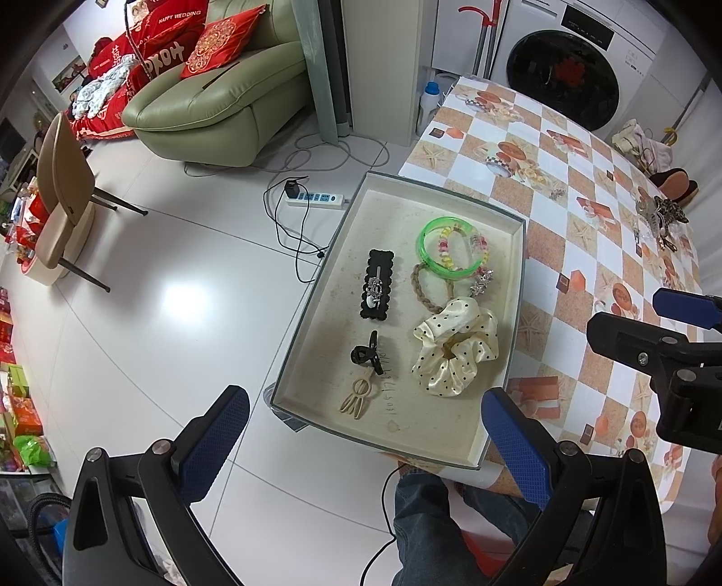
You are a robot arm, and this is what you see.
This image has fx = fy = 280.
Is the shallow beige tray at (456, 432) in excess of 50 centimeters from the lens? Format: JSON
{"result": false}
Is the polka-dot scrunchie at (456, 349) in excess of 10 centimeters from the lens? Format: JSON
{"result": true}
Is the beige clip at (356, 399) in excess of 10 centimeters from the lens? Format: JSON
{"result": true}
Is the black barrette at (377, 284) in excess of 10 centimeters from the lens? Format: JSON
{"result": true}
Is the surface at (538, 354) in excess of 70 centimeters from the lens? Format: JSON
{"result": false}
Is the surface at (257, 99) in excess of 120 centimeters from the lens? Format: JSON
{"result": false}
